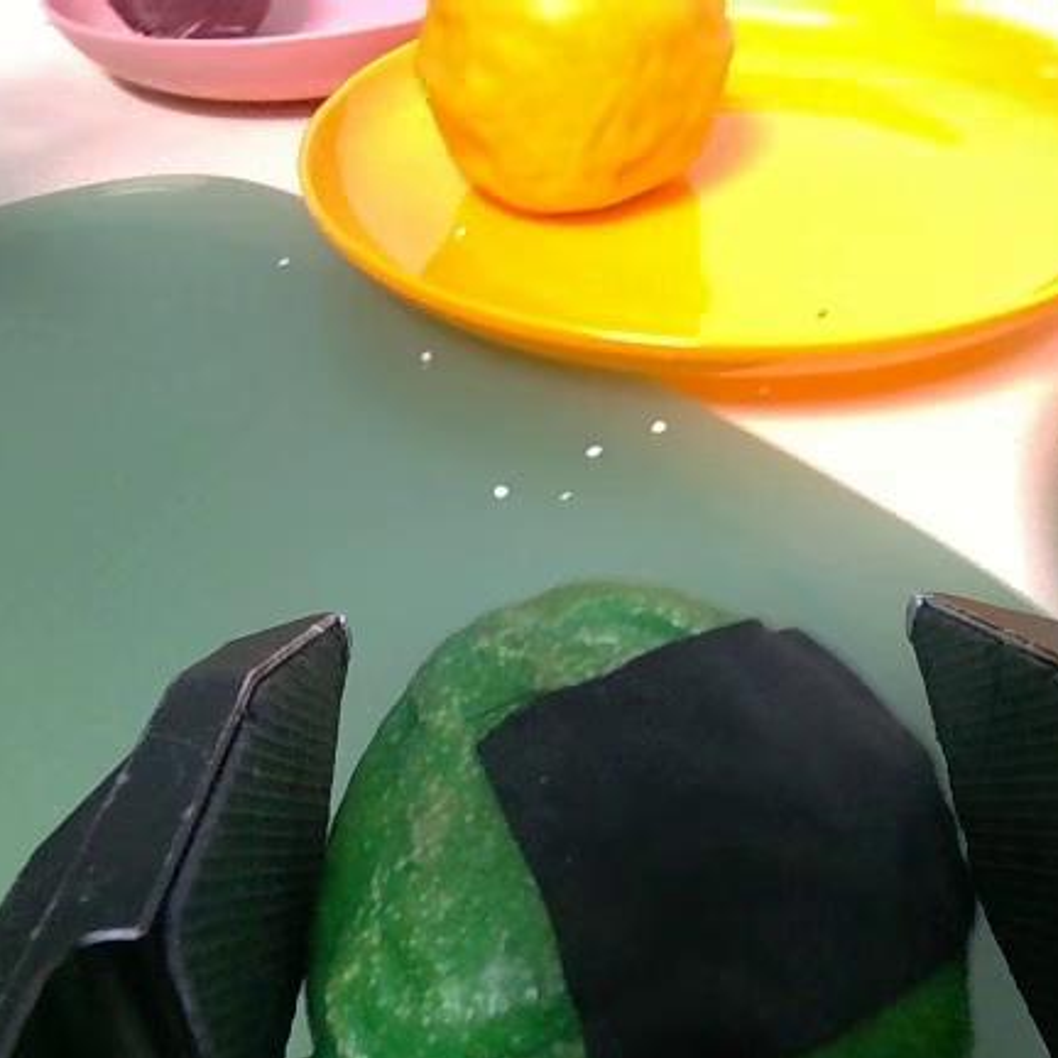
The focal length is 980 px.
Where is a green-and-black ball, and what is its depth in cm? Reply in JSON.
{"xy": [645, 956], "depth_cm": 6.6}
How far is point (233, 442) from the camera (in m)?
0.18
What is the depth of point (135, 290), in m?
0.22
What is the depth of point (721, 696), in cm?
7.7
